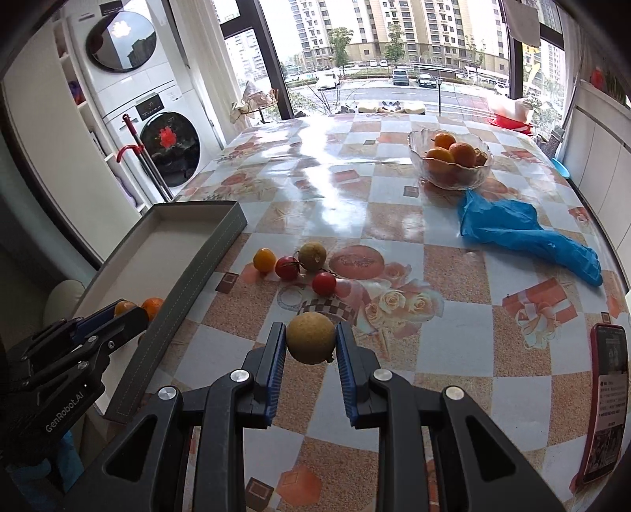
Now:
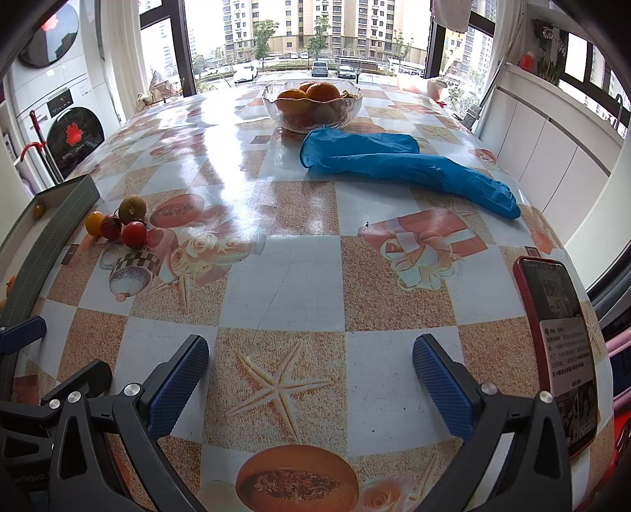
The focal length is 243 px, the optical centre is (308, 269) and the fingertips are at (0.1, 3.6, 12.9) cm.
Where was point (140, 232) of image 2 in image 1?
[331, 282]
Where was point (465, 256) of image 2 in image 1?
[563, 322]
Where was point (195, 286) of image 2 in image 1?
[394, 338]
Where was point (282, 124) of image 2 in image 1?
[427, 177]
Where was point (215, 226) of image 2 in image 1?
[400, 285]
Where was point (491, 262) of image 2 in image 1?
[578, 327]
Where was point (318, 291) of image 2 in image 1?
[479, 348]
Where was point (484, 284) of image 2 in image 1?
[571, 345]
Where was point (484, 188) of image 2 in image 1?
[580, 260]
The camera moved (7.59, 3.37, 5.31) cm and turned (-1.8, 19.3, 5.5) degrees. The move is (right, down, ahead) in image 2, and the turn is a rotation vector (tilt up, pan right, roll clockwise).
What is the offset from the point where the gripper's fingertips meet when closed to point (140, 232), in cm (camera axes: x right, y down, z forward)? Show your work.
In image 1: (331, 282)
Lens distortion: too large to triangulate
Depth: about 14.5 cm
Right of the camera: about -12.3 cm
Down from the camera: about -2.8 cm
Offset = (right, down, depth) - fingertips = (-12.3, -2.8, 14.5) - (0.1, 3.6, 12.9) = (-12.4, -6.4, 1.6) cm
Would the fingertips close on that exact spot? no
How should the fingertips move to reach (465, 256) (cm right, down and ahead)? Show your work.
In image 1: (563, 322)
Lens distortion: too large to triangulate
Depth: about 14.4 cm
Right of the camera: about 10.9 cm
Down from the camera: about -1.0 cm
Offset = (right, down, depth) - fingertips = (10.9, -1.0, 14.4) - (0.1, 3.6, 12.9) = (10.8, -4.6, 1.5) cm
Would the fingertips close on that exact spot? no
